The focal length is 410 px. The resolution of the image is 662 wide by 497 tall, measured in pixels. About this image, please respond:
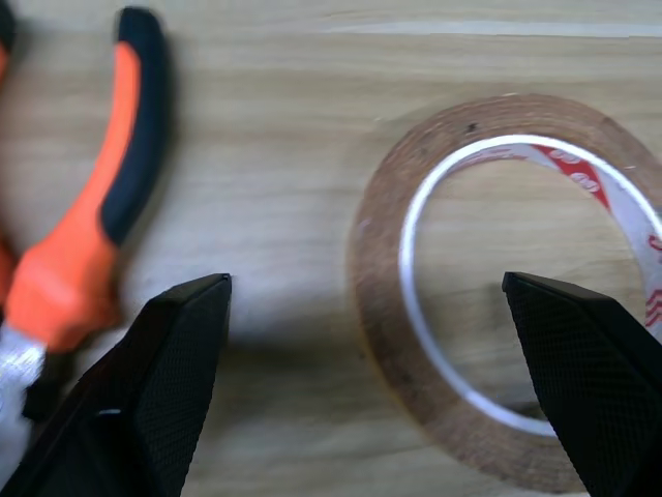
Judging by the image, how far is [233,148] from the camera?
11.7 centimetres

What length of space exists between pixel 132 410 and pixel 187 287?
32 millimetres

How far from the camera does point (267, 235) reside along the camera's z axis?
0.367 feet

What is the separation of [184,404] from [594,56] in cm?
17.7

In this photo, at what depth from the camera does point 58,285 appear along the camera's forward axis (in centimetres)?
8.7

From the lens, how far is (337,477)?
0.322 feet

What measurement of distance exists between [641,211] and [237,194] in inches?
4.85

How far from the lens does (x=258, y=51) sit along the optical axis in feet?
0.420

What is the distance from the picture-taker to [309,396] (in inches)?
4.02

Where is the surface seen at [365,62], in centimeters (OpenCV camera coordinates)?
(1.3, -6.0, 13.4)

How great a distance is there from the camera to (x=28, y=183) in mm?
106

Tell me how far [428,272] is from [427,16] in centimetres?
9.3

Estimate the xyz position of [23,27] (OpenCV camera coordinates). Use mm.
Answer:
(-87, -63, 116)

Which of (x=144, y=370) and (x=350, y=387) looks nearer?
(x=144, y=370)

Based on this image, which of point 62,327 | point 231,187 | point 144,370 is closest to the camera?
point 144,370

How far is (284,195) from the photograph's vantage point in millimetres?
116

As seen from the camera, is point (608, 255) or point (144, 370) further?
point (608, 255)

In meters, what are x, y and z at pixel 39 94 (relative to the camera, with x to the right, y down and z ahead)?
(-0.080, -0.042, 0.112)

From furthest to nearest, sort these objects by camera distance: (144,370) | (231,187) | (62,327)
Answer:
(231,187), (62,327), (144,370)

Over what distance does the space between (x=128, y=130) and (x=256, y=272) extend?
4.7cm

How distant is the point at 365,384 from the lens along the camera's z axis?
10.5cm
